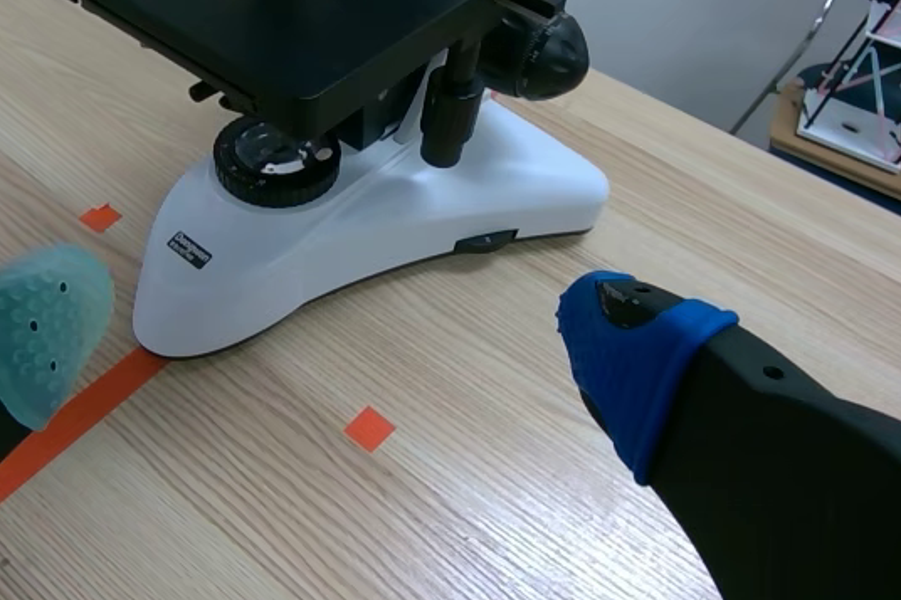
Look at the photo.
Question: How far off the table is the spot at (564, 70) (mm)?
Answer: 127 millimeters

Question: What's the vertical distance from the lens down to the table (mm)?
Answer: 312 millimeters

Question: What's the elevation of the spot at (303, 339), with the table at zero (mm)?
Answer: 0 millimeters

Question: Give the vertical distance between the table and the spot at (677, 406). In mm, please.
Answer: 230 millimeters

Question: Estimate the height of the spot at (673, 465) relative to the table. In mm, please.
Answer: 224 millimeters

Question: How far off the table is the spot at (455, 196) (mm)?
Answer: 53 millimeters

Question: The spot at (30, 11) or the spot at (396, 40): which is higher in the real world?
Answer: the spot at (396, 40)

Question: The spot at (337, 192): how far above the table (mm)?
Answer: 72 millimeters

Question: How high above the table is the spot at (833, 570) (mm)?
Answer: 245 millimeters

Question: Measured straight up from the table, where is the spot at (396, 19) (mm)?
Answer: 184 millimeters

